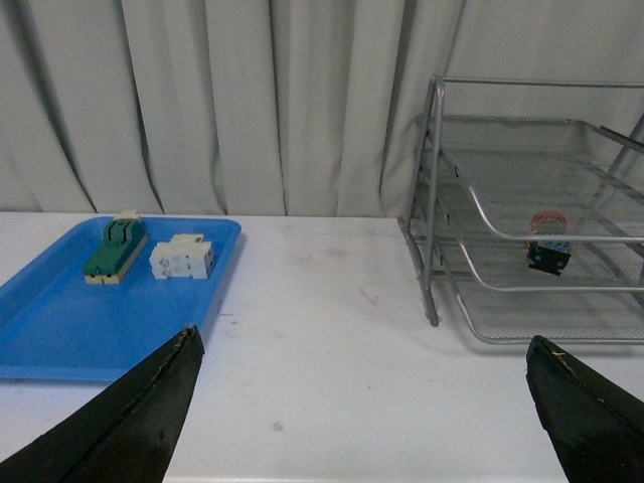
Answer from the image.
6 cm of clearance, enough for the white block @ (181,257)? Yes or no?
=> No
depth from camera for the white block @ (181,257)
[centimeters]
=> About 56.0 cm
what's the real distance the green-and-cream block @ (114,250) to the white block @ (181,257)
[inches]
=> About 4.4 in
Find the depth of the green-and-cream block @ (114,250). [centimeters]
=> About 58.5 cm
